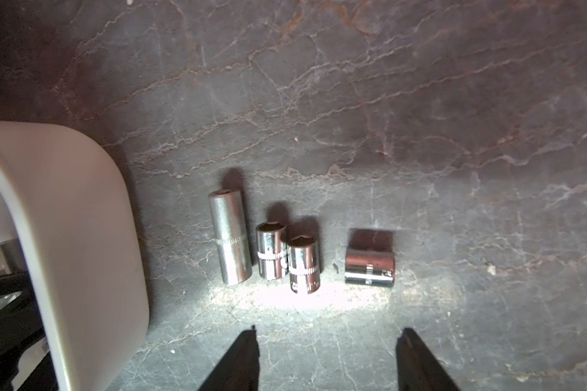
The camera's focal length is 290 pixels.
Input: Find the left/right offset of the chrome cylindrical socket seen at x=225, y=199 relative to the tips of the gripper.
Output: 5.2 centimeters to the left.
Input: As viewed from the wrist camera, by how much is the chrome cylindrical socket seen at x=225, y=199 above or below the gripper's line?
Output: 1.6 centimeters up.
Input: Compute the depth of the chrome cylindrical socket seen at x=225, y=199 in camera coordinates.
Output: 14.9 centimeters.
